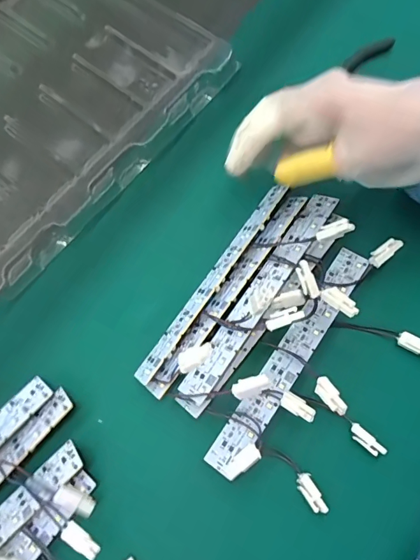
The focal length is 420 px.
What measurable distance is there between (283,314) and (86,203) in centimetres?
18.4

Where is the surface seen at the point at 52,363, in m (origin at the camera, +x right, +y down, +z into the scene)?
(-0.126, 0.067, 0.338)

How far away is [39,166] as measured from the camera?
37.3cm

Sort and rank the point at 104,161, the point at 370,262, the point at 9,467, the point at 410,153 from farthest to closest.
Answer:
the point at 104,161, the point at 370,262, the point at 9,467, the point at 410,153

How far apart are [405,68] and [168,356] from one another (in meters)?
0.59

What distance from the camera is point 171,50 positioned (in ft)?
1.33

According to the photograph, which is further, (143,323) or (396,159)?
(143,323)

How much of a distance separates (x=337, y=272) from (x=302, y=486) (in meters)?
0.16

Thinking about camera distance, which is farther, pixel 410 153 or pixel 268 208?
pixel 268 208

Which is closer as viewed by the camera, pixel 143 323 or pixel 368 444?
pixel 368 444

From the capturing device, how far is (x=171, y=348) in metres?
0.31

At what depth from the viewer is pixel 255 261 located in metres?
0.33

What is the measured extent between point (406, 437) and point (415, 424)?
0.01m

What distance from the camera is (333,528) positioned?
0.31 m

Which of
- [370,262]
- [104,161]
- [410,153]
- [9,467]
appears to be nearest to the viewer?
[410,153]

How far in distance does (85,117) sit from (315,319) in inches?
10.42

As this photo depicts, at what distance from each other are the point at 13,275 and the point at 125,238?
0.10 m

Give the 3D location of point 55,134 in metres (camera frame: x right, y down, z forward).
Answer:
(-0.138, -0.130, 0.378)

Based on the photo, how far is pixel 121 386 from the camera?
13.56 inches

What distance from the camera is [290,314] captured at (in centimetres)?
28.6

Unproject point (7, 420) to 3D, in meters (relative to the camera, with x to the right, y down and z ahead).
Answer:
(-0.144, 0.100, 0.300)

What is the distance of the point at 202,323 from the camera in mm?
319

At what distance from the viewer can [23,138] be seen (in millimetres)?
382
